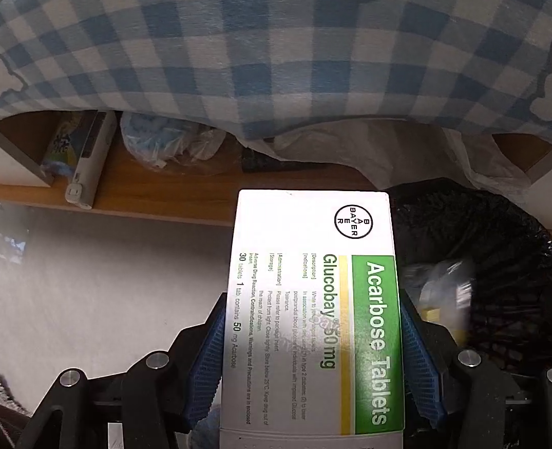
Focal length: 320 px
1. Checking: how far is the surface at (377,101) from my camera right now? Tell me briefly.
120 mm or so.
2. how far behind the surface at (299,414), depth-wise, is the surface at (473,226)? Tell me briefly.
158 mm more distance.
3. Quick one: depth of the surface at (399,344)? Tell me briefly.
Roughly 94 mm.
4. Tell me the distance from the camera to the surface at (181,308). Tell me briefly.
That's 478 mm.
5. What is the direct line distance between the surface at (299,414) and the surface at (399,344)? Tell me briefly.
My estimate is 40 mm.
6. depth of the surface at (346,103)
Tell me briefly.
Around 121 mm.
7. Is the separation between the surface at (278,314) and the camera under 50 mm? Write 1 for yes and 0 for no.
0
